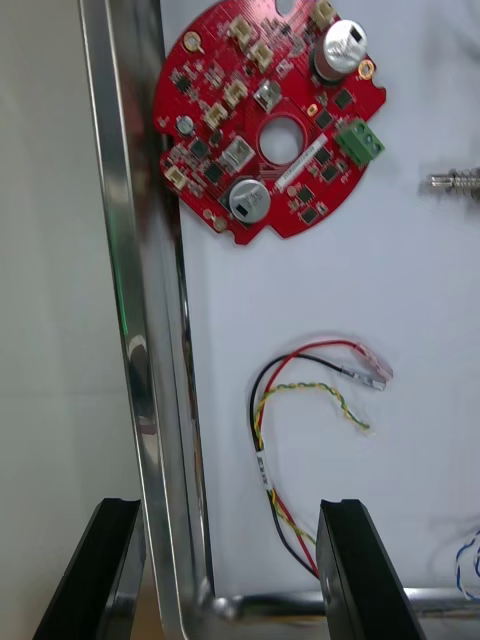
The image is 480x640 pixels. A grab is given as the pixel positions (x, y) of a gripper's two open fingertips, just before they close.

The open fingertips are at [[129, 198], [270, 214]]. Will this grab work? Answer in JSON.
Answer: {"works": false, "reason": "blocked"}

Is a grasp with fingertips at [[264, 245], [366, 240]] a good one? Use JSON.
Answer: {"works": false, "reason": "misses"}

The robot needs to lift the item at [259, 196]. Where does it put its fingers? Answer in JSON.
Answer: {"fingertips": [[231, 242], [263, 153]]}

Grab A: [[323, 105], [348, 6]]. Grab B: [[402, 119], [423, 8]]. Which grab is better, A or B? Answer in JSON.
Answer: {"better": "A", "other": "misses"}

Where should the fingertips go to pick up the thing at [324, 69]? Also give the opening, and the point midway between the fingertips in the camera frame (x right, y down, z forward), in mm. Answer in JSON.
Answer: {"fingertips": [[302, 12], [363, 101]], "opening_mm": 39, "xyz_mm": [39, -99, 148]}

